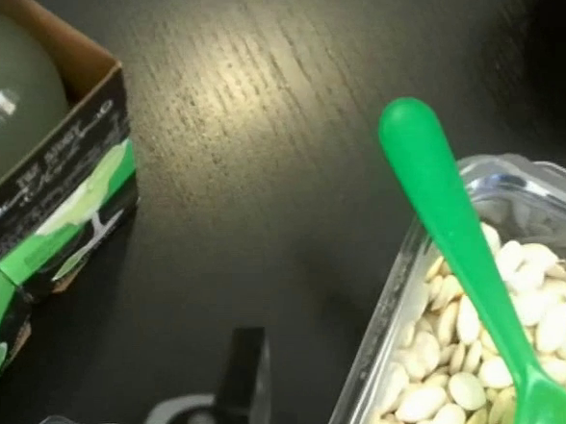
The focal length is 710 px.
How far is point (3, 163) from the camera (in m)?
0.172
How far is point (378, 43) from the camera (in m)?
0.325
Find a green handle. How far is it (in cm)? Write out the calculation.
Position in the image: (416, 151)
Opposite edges: (396, 99), (500, 353)
Span in the image = √((500 − 396)² + (353 − 99)²) = 274 px
Actual span ≈ 9.1 cm
Distance from the camera = focal length × actual span / span in the image = 710 × 9.1 / 274 = 23.6 cm
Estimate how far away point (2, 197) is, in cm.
16.7
